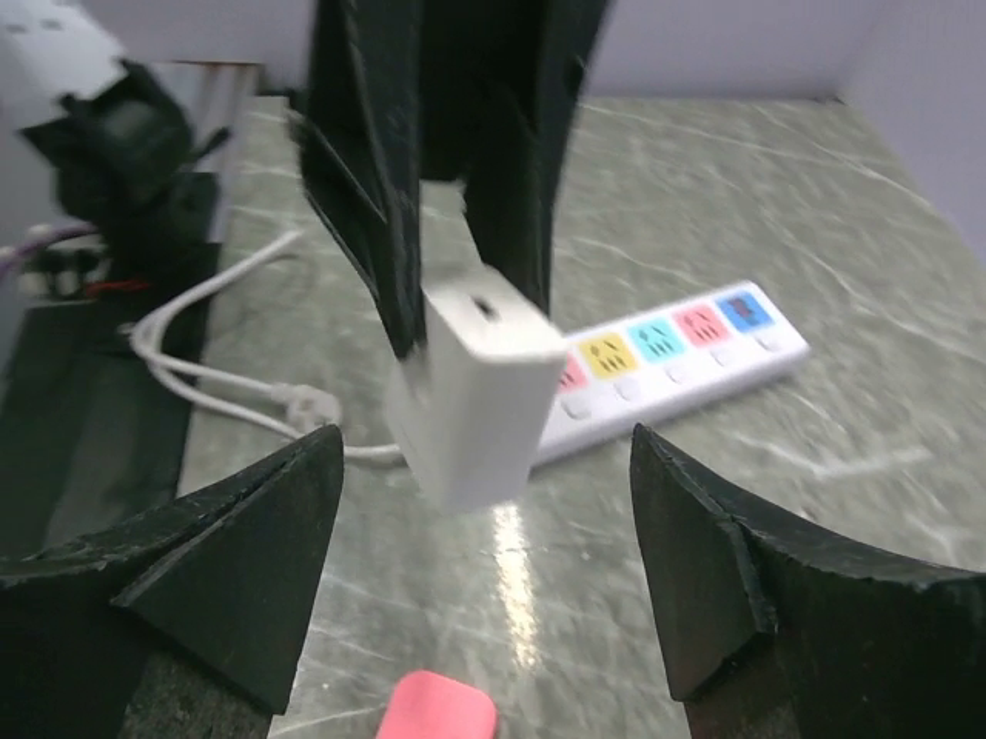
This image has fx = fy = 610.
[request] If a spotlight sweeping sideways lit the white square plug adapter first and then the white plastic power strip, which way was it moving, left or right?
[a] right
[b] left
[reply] a
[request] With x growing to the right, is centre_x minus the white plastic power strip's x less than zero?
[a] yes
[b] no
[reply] a
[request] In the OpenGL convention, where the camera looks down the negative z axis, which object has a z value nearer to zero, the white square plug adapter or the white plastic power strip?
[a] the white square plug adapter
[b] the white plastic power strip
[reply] a
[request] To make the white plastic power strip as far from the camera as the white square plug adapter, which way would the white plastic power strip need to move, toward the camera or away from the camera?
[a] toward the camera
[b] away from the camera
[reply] a
